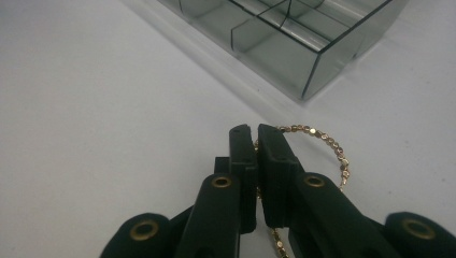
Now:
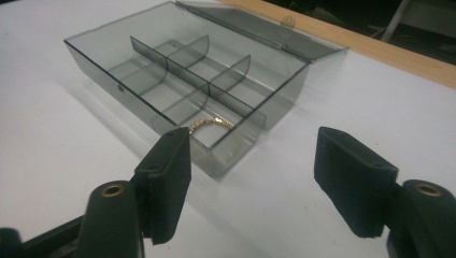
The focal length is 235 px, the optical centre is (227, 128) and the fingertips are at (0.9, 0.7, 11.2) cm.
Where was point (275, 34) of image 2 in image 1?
out of view
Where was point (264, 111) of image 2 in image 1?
[363, 30]
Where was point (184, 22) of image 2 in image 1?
out of view
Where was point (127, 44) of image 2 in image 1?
out of view
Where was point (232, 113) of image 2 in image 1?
[316, 35]
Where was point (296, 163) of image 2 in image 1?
[390, 96]
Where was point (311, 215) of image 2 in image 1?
[412, 150]
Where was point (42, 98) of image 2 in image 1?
[101, 11]
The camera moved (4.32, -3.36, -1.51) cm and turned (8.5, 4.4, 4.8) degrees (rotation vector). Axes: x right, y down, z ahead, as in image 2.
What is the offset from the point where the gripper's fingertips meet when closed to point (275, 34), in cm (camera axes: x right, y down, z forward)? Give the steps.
In image 1: out of view, so can't triangulate
Depth by eye ~ 30.9 cm
Right of the camera ~ 6.4 cm
Down from the camera ~ -12.5 cm
From the fingertips = (right, down, depth) - fingertips = (6.4, -12.5, 30.9) - (0.9, 0.7, 11.2) = (5.5, -13.2, 19.7) cm
Is that point where the fingertips would close? no
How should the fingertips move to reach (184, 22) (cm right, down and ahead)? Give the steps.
In image 1: out of view, so can't triangulate
Depth by eye ~ 27.4 cm
Right of the camera ~ -5.1 cm
Down from the camera ~ -12.6 cm
From the fingertips = (right, down, depth) - fingertips = (-5.1, -12.6, 27.4) - (0.9, 0.7, 11.2) = (-6.0, -13.3, 16.2) cm
Is that point where the fingertips would close? no
